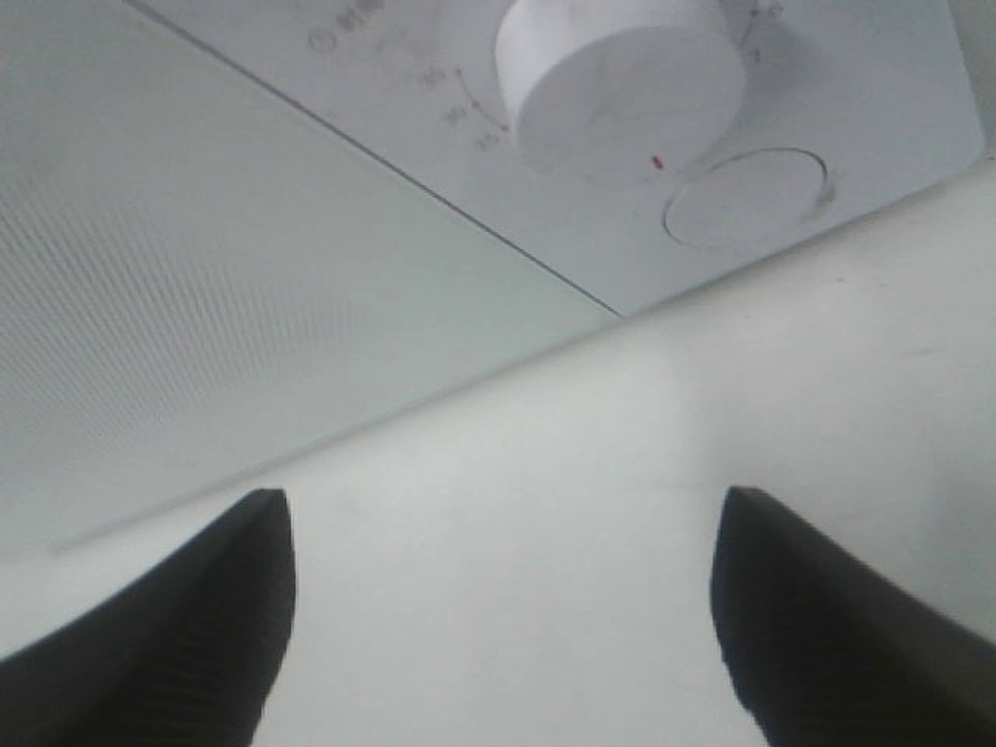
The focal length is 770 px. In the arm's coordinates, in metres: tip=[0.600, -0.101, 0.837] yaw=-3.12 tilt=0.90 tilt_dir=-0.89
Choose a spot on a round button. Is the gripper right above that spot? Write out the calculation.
Round button: at (744, 195)
Spot straight below the gripper: (729, 561)
Offset right in the picture ~ 0.027 m
Offset up in the picture ~ 0.075 m
Picture right, in the arm's axes = (cos(yaw), sin(yaw)) = (cos(-3.12), sin(-3.12)) = (-1.000, -0.022)
Picture up, in the arm's axes = (-sin(yaw), cos(yaw)) = (0.022, -1.000)
Move = offset right * picture right + offset up * picture up = 0.027 * (-1.000, -0.022) + 0.075 * (0.022, -1.000) = (-0.025, -0.076) m
Target = tip + move = (0.600, -0.101) + (-0.025, -0.076) = (0.575, -0.177) m
Length of the move = sqrt((-0.025)**2 + (-0.076)**2) = 0.080 m
Lined up (within 0.02 m)? 0.080 >= 0.02, so no
